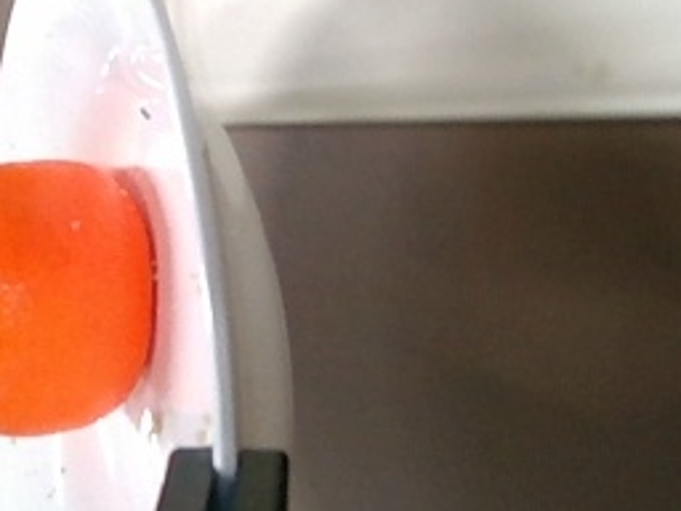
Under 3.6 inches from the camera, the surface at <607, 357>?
No
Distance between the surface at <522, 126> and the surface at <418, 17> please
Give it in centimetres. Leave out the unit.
4.6
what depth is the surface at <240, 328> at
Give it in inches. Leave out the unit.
6.6
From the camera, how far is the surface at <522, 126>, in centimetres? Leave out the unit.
23.8
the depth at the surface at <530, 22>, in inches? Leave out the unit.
9.0
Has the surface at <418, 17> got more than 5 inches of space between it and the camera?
Yes
